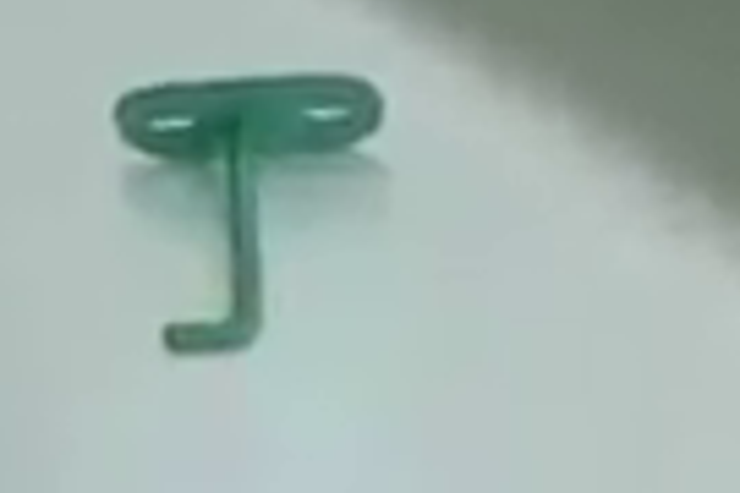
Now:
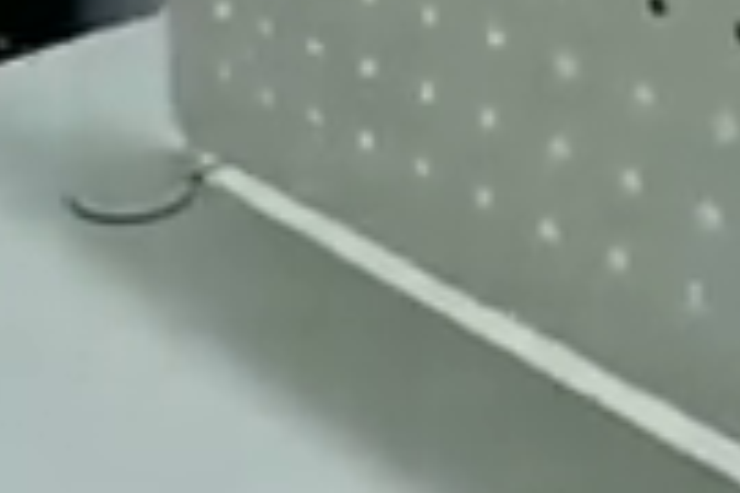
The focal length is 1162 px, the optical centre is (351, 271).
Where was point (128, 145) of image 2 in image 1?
out of view
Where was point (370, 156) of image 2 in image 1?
out of view
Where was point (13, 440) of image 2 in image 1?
out of view
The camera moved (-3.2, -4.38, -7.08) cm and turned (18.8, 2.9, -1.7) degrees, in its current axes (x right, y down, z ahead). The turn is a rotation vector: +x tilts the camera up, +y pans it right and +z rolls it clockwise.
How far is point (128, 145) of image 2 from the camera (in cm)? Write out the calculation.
Match in image 1: out of view, so can't triangulate
Estimated depth ≈ 49.7 cm
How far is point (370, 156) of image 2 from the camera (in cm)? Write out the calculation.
Match in image 1: out of view, so can't triangulate
Estimated depth ≈ 39.3 cm
